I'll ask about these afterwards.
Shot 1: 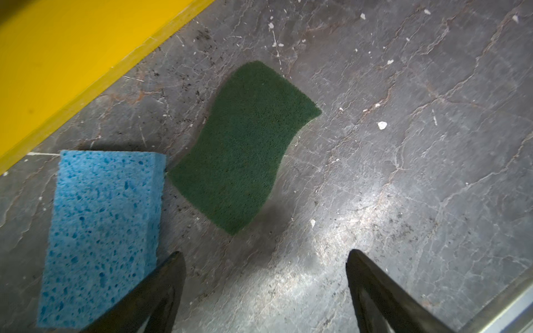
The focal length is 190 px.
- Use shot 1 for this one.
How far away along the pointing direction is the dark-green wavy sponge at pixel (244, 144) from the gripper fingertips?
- 2.5 in
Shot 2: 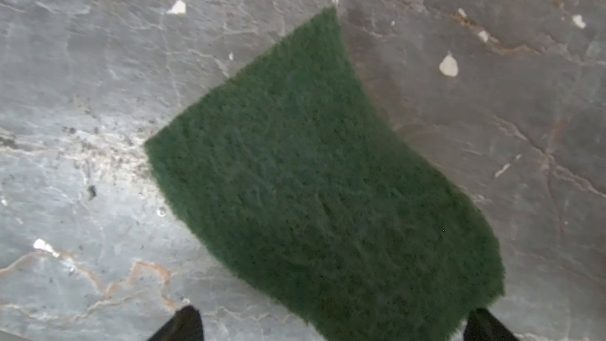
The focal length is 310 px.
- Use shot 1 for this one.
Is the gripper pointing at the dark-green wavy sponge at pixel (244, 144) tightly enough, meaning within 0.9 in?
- No
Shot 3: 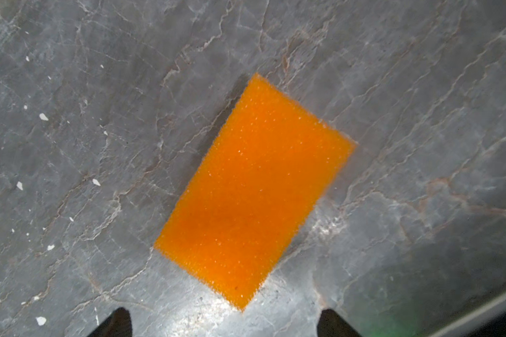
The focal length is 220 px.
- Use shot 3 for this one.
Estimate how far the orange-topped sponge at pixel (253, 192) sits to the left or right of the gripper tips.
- Right by 0.5 in
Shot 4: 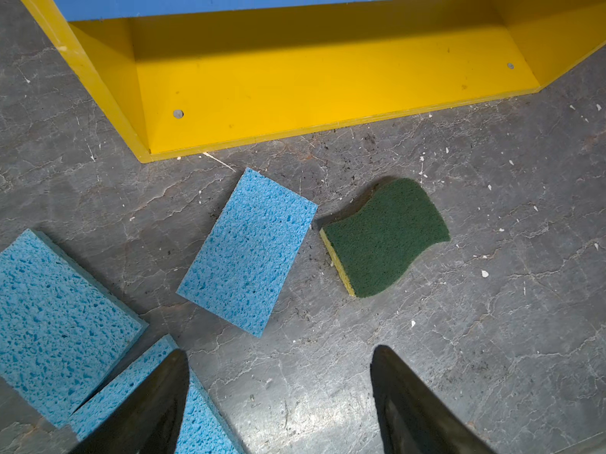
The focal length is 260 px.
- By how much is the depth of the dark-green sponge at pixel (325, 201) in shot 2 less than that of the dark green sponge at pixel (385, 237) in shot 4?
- 5.4 in
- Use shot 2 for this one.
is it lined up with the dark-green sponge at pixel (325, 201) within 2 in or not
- Yes
